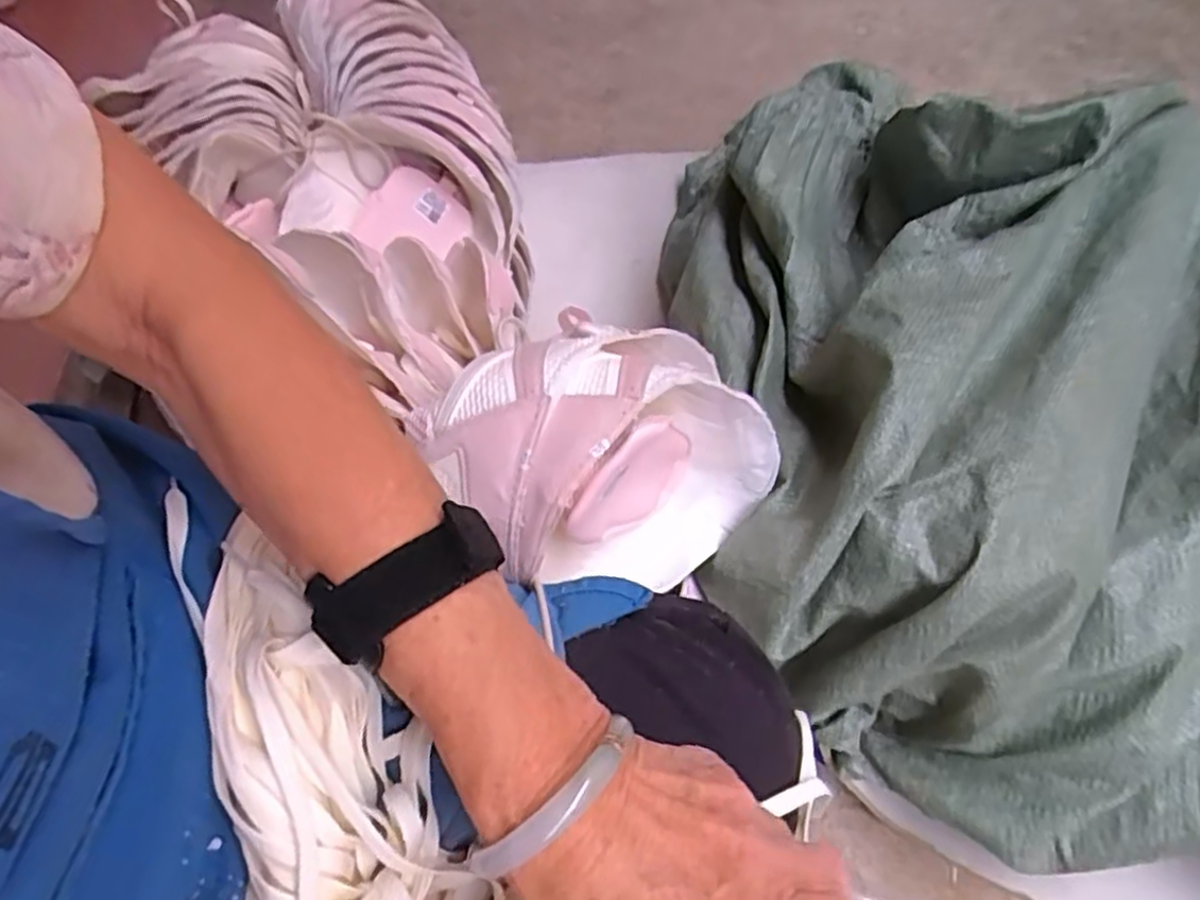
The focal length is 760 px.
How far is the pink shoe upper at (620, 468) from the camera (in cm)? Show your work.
Edges: (480, 356), (690, 574)
True size ≈ 18.3 cm
Size in the image = √((690 - 480)² + (574 - 356)²) = 303 px
Distance = focal length × true size / size in the image = 760 × 18.3 / 303 = 45.9 cm
